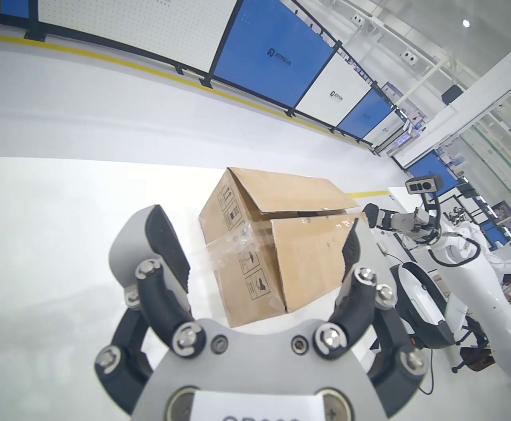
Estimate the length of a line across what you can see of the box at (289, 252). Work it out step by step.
Real span ≈ 23.1 cm
Opposite edges: (266, 171), (304, 304)
Span in the image = √((304 − 266)² + (304 − 171)²) = 138 px
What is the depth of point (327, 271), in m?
0.298
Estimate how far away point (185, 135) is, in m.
1.551
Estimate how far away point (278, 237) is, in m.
0.254
